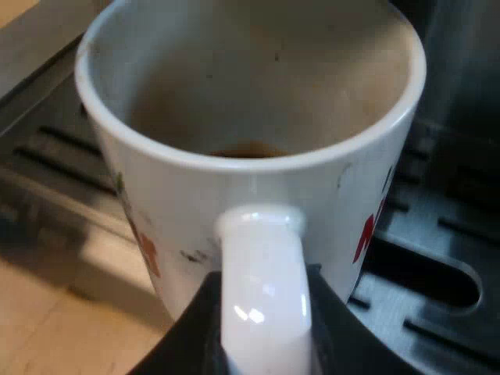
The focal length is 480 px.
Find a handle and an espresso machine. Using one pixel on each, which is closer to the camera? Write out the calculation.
Handle: at (266, 305), depth ≈ 8.8 cm
Espresso machine: at (420, 314), depth ≈ 17.3 cm
Compare the depths: 8.8 < 17.3
Closer to the camera: handle
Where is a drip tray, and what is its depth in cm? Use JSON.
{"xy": [426, 294], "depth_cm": 18.1}
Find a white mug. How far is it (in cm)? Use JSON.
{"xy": [184, 80], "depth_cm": 16.4}
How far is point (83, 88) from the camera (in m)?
0.113
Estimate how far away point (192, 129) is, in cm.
17.9
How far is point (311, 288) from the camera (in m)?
0.095
